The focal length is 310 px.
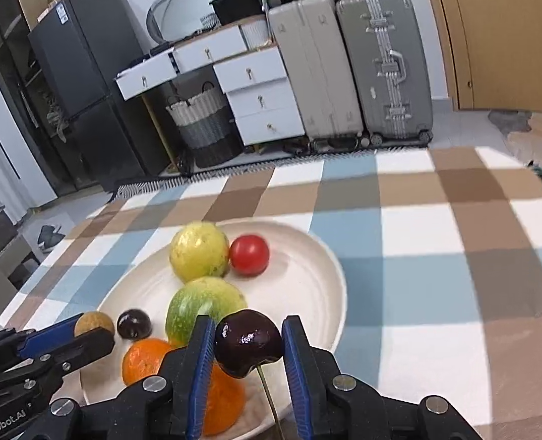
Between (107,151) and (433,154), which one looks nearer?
(433,154)

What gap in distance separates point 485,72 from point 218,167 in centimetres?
217.4

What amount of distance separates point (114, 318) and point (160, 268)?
0.069m

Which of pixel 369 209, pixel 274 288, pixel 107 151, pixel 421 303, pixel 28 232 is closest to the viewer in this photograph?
pixel 421 303

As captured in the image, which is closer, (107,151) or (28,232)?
(107,151)

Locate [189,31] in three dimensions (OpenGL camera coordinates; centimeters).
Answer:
(-59.3, 148.9, -203.3)

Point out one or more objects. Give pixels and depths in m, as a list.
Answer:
- dark cherry (248,345): 0.114 m

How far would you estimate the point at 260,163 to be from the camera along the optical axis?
186.2 centimetres

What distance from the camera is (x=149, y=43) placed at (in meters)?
2.188

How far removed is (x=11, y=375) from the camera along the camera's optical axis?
11.9 cm

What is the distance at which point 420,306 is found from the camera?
0.191m

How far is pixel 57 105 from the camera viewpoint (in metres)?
2.267

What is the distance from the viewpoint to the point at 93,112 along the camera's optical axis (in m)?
2.061

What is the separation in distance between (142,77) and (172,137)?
620mm

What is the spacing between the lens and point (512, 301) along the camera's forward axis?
0.165m

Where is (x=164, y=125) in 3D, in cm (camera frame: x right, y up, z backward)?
(-80.6, 74.5, -220.8)

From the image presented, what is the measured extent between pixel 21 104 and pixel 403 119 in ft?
11.590

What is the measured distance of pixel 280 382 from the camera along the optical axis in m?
0.172
